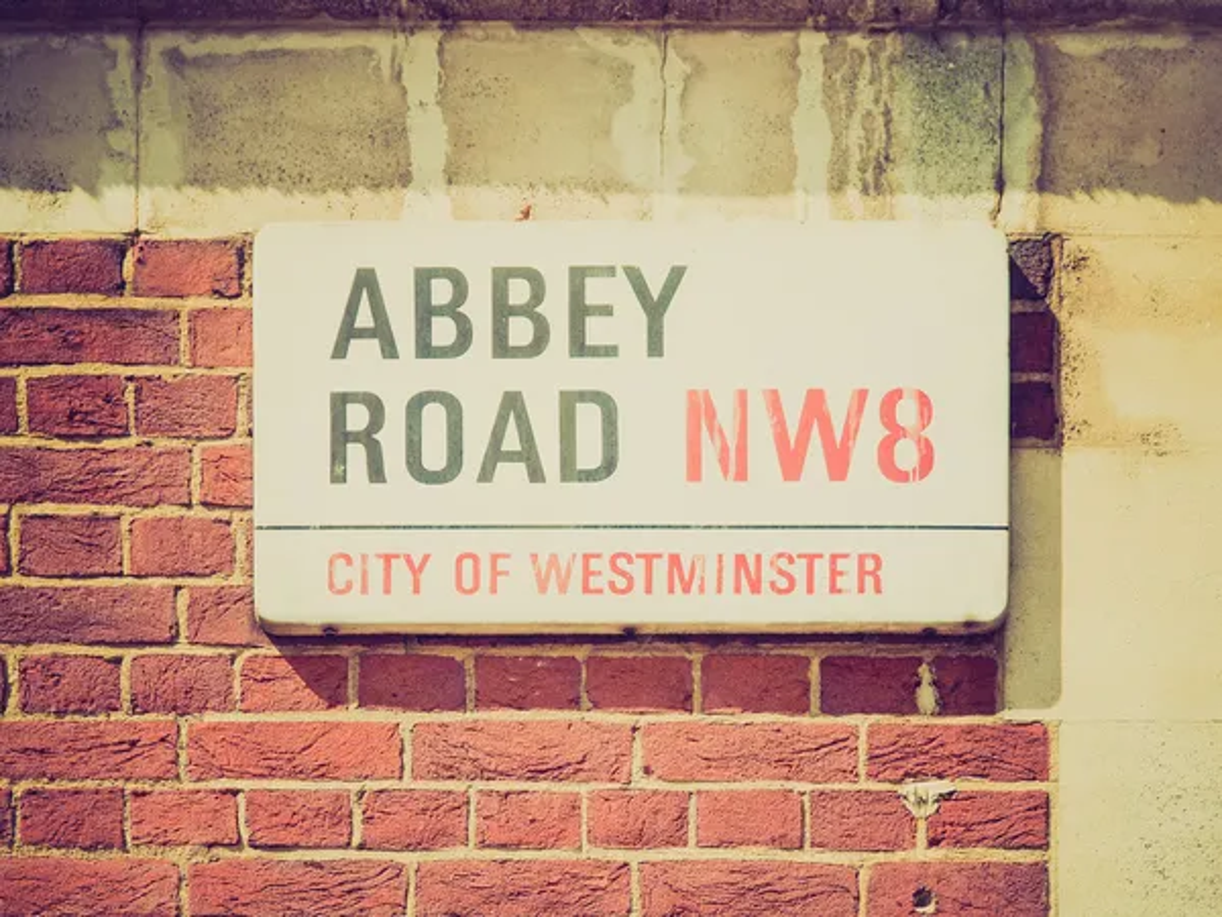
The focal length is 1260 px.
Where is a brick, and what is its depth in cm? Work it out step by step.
Pixel: (750, 752)
Edges: (644, 750), (856, 752)
Size in the image = √((856 - 644)² + (752 - 750)²) = 212 px
Real size ≈ 21.8 cm
Distance from the camera = focal length × real size / size in the image = 1260 × 21.8 / 212 = 129.6 cm
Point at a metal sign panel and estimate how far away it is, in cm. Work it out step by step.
Pixel: (628, 424)
Edges: (261, 424), (1007, 424)
Size in the image = 1007 - 261 = 746 px
Real size ≈ 73.9 cm
Distance from the camera = focal length × real size / size in the image = 1260 × 73.9 / 746 = 124.8 cm
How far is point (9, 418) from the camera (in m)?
1.30
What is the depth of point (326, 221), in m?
1.30
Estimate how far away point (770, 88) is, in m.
1.29
